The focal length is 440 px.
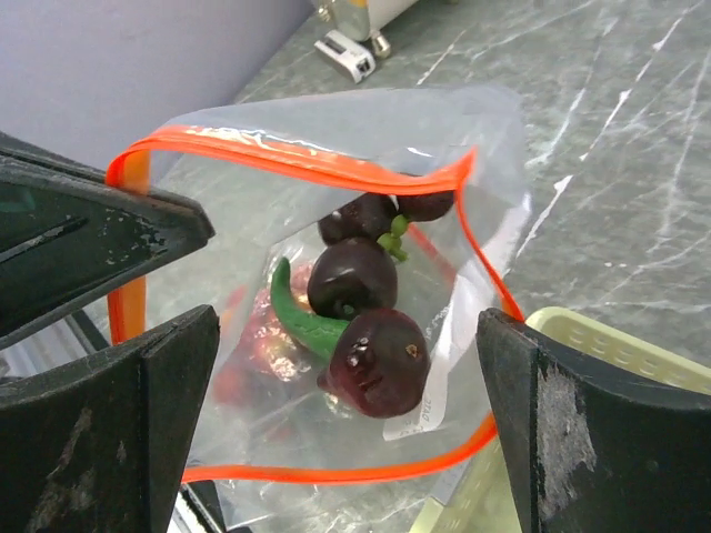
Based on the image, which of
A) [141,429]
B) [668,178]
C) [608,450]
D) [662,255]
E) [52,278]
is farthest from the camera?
[668,178]

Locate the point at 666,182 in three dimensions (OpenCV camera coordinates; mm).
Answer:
(266, -71, 381)

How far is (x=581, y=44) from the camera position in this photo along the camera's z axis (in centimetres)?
48.3

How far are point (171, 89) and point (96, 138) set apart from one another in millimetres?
126

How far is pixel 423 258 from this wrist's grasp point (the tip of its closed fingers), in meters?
0.27

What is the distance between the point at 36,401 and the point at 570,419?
0.308ft

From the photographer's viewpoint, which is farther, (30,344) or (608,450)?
(30,344)

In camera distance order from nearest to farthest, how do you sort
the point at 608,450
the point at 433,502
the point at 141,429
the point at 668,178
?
the point at 608,450, the point at 141,429, the point at 433,502, the point at 668,178

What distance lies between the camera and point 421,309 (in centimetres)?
39.3

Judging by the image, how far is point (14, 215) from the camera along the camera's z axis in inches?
4.88

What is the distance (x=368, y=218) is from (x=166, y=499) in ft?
0.79

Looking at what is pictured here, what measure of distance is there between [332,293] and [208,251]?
29.5cm

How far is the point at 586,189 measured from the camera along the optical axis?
1.324 ft

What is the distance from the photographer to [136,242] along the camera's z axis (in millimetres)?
138

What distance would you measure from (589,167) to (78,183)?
41.8 centimetres

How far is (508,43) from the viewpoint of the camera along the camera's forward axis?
1.715 ft

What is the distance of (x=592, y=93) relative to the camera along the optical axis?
0.45m

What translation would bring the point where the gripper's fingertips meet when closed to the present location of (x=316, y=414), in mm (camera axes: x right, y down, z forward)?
(-39, 115, 231)

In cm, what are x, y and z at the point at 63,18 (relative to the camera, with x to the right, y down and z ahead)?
(-35.3, -28.9, 50.9)

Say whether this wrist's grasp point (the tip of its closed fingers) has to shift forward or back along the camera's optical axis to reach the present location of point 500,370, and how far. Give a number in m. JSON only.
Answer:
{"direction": "back", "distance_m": 0.025}

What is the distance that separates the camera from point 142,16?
22.23 inches

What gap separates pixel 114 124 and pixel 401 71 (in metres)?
0.40

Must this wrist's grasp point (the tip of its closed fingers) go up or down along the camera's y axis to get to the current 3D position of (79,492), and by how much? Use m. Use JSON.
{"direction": "down", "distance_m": 0.023}

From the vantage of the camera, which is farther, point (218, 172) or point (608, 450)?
point (218, 172)

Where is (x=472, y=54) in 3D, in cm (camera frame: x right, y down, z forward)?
(13.4, -25.7, 53.5)

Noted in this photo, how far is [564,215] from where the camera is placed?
0.40 meters

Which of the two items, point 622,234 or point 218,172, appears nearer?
point 622,234
